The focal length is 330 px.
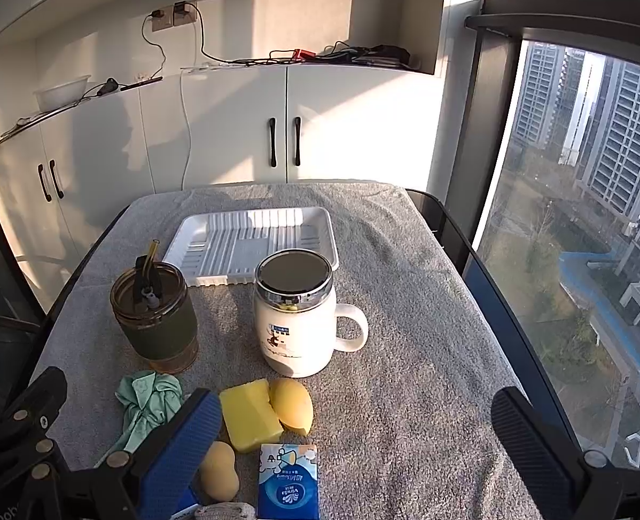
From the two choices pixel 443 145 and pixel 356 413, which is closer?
pixel 356 413

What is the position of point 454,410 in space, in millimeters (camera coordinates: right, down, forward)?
(146, 163, 308)

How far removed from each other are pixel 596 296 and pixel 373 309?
2.073 feet

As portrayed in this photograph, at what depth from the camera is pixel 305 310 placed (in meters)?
0.302

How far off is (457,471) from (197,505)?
25.0 centimetres

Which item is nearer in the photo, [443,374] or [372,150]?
[443,374]

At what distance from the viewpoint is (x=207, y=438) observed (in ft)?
0.305

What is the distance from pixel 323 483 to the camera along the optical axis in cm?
25.3

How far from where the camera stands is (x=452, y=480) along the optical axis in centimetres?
24.6

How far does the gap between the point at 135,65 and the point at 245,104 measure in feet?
2.165

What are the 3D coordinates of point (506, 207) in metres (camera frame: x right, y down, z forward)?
(0.577, -0.180, 0.903)

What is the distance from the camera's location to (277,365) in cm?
34.5

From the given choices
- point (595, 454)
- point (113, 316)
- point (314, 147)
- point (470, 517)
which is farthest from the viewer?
point (314, 147)

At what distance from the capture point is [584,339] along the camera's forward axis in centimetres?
63.6

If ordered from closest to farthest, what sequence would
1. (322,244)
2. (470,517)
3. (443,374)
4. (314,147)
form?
1. (470,517)
2. (443,374)
3. (322,244)
4. (314,147)

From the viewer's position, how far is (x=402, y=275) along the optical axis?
50.1cm

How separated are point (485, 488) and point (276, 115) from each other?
2.725 ft

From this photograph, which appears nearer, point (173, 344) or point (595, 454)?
point (595, 454)

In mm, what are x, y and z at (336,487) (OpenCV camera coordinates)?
(11, 209, 250)

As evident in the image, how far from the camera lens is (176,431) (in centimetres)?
7.9

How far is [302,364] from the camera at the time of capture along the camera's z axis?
33.5 centimetres

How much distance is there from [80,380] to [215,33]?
3.695 ft

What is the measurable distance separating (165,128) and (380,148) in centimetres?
57.0
